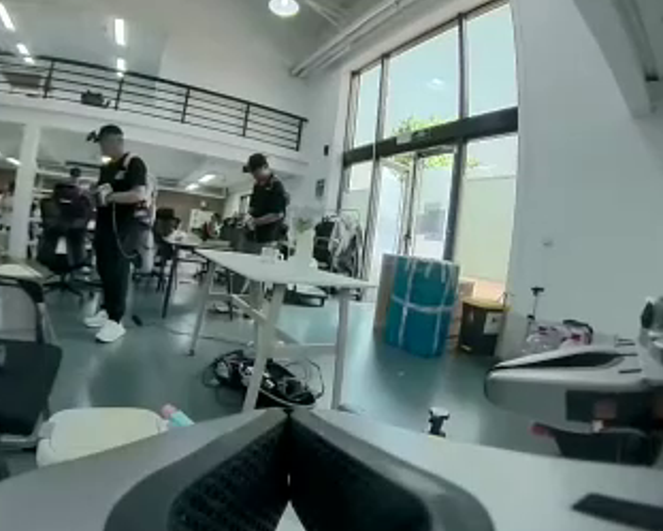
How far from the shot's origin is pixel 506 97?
3.412 metres

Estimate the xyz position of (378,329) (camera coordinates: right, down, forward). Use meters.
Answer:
(0.507, 0.682, 3.435)

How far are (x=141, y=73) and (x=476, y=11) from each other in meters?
5.418

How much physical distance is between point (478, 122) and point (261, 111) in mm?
4060

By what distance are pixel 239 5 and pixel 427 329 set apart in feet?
21.255

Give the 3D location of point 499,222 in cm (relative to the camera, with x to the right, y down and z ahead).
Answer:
(195.8, -47.8, 359.3)

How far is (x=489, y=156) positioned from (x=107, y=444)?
4324mm

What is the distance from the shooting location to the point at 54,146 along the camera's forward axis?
416.4 cm

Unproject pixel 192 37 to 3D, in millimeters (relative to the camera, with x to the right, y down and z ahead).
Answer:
(-2420, -4233, 4769)

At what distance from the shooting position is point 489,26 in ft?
11.485

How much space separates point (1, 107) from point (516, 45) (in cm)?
717.6

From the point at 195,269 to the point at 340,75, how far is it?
439.5 cm

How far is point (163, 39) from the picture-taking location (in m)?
4.670

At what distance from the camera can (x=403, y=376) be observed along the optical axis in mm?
2408

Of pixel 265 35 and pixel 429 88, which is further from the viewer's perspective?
pixel 265 35

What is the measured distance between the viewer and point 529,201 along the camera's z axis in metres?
3.042

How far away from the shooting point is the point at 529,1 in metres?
2.792

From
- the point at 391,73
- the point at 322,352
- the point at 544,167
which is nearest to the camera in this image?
the point at 322,352

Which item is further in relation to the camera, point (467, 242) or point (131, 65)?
point (131, 65)

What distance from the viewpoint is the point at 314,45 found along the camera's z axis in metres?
5.804

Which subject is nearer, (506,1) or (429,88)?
(506,1)

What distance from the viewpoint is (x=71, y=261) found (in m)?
2.350

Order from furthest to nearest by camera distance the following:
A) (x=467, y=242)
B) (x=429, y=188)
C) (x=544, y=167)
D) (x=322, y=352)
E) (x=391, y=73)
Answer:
(x=391, y=73), (x=429, y=188), (x=467, y=242), (x=544, y=167), (x=322, y=352)
